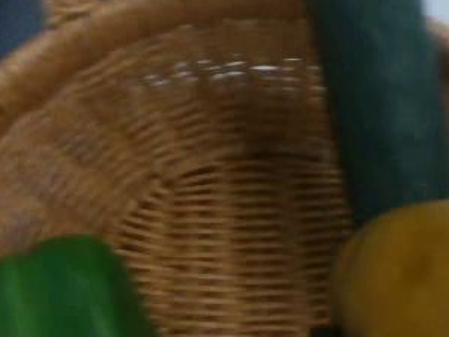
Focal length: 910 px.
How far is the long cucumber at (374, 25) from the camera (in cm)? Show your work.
Physical span ~ 3.4 cm
Edges: (316, 38), (424, 14)
Span in the image = sqrt((424 - 316)**2 + (38 - 14)**2) = 111 px
Depth = focal length * physical span / span in the image = 910 * 3.4 / 111 = 27.9 cm
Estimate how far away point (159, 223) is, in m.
0.38
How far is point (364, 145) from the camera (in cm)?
27.7
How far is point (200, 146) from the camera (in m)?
0.38
